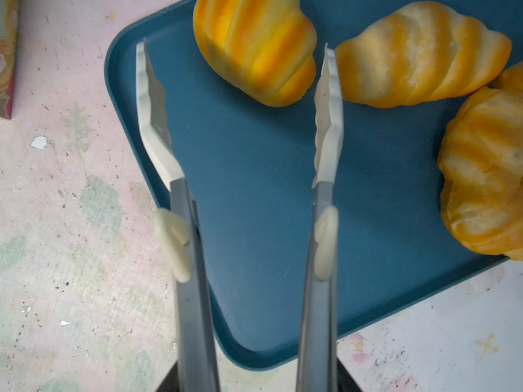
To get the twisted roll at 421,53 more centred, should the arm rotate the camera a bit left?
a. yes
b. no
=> b
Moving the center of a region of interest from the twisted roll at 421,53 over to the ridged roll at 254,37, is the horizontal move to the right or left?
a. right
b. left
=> b
